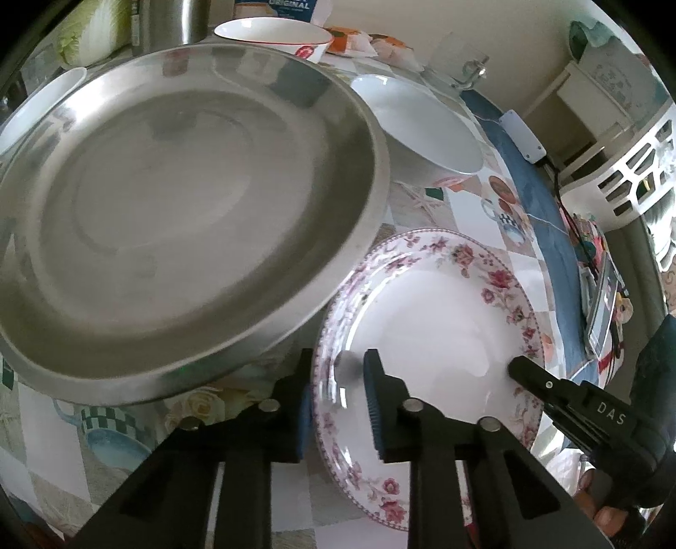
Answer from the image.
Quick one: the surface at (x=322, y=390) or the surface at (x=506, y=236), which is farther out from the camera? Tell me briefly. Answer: The more distant is the surface at (x=506, y=236).
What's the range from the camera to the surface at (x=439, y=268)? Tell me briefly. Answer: It's about 15.7 centimetres away.
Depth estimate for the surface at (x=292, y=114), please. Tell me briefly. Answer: Estimated at 13.8 centimetres.
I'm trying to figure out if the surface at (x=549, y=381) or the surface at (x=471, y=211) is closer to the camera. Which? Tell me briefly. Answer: The surface at (x=549, y=381).
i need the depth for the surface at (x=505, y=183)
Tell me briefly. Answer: The surface at (x=505, y=183) sits about 26.5 centimetres away.
